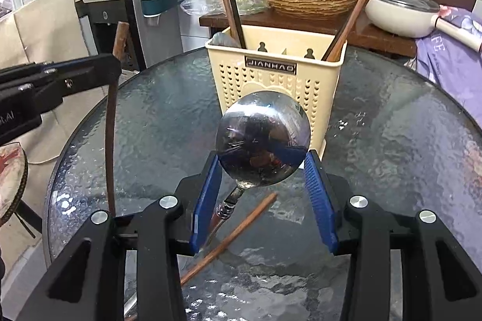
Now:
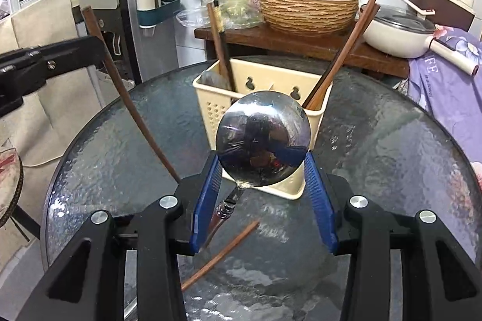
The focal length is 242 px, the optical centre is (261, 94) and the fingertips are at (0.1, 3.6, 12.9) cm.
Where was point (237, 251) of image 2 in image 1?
[252, 229]
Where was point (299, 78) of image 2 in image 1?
[313, 38]
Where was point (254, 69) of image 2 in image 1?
[266, 32]
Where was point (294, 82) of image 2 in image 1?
[308, 43]
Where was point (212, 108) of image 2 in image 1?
[225, 71]
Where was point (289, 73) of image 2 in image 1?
[303, 34]
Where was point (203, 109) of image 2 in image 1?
[216, 72]
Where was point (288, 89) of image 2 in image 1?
[302, 52]
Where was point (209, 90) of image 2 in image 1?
[222, 49]
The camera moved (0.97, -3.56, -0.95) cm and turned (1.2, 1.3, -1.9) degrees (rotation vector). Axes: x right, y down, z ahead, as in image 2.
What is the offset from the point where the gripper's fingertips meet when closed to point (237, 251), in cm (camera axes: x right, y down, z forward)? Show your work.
Same point in image 1: (252, 229)
Lens distortion: too large to triangulate
Estimated depth ≈ 24.1 cm
Right of the camera ≈ -2.9 cm
Down from the camera ≈ 18.7 cm
From the fingertips = (right, down, depth) - fingertips = (-2.9, 18.7, 24.1) - (0.1, 3.6, 12.9) = (-3.0, 15.1, 11.2) cm
Between the fingers? no
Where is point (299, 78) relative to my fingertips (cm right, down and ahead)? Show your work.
Same point in image 1: (313, 38)
Lens distortion: small
With the camera's turn undone = (313, 38) rotated by (-1.2, -1.3, 1.9) degrees = (309, 45)
Parallax in y = 45 - 78 = -33 px
Pixels from centre = 45 - 94 = -49 px
Depth = (focal length * move down - pixels from centre * move ahead) / parallax = (242 * (-3.56) - (-49) * (-0.95)) / (-33) = (-861.52 - 46.55) / (-33) = -908.07 / (-33) = 27.5 cm
Right of the camera = (x - centre x) * depth / focal length = (299 - 261) * 27.5 / 242 = 4.3 cm
Down from the camera = (y - centre y) * depth / focal length = (78 - 94) * 27.5 / 242 = -1.8 cm
From the fingertips = (right, down, depth) - fingertips = (4.3, -1.8, 27.5) - (0.1, 3.6, 12.9) = (4.2, -5.4, 14.6) cm
Between the fingers? no
